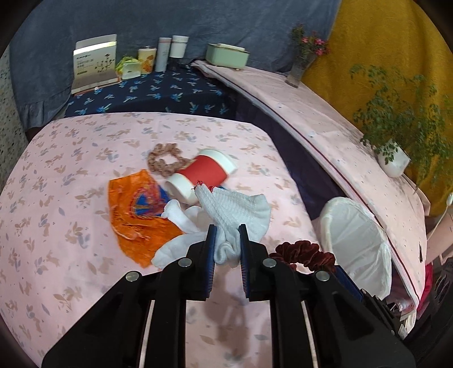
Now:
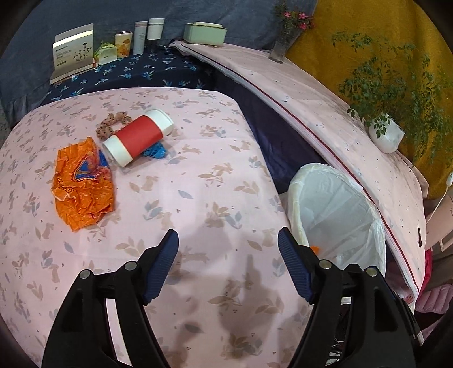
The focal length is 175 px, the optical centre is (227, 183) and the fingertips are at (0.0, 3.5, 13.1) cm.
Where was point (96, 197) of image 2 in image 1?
[167, 235]
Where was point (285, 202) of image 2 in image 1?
[318, 232]
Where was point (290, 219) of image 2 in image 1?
[323, 247]
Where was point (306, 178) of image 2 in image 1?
[333, 211]
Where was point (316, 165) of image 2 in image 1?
[340, 199]
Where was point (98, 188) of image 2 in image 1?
[168, 226]
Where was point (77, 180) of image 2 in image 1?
[144, 218]
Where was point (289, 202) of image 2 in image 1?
[322, 232]
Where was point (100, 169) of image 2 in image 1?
[164, 206]
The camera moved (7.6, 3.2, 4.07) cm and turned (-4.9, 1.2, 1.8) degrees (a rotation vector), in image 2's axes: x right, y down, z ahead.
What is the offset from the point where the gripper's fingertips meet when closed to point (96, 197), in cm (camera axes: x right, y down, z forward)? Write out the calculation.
Match in image 1: (167, 235)
Lens distortion: too large to triangulate
Depth by eye ≈ 16.1 cm
Right of the camera ≈ -15.2 cm
Down from the camera ≈ 1.6 cm
From the fingertips = (right, down, depth) − fingertips = (-15.2, 1.6, 16.1) − (0.0, 3.5, 13.1) = (-15.2, -1.9, 3.0) cm
Is that point where the fingertips would close? no
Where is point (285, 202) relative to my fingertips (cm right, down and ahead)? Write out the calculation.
Match in image 1: (318, 232)
Lens distortion: too large to triangulate
Depth by eye ≈ 24.7 cm
Right of the camera ≈ 8.6 cm
Down from the camera ≈ 2.7 cm
From the fingertips = (right, down, depth) − fingertips = (8.6, 2.7, 24.7) − (0.0, 3.5, 13.1) = (8.6, -0.8, 11.6) cm
Is that point where the fingertips would close? no
